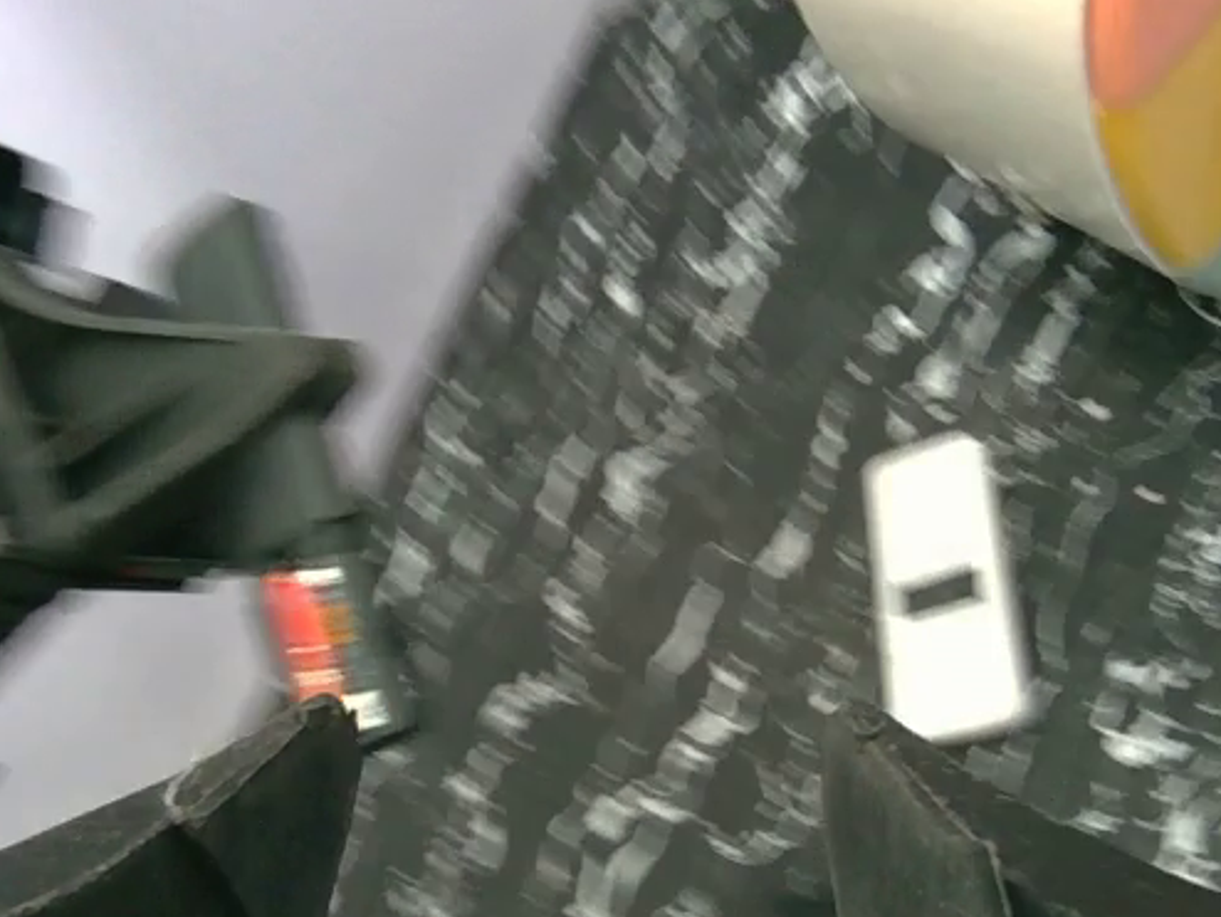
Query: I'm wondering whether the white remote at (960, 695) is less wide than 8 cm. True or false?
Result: true
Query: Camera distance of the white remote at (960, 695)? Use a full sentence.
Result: The camera sees the white remote at (960, 695) at a depth of 0.429 m.
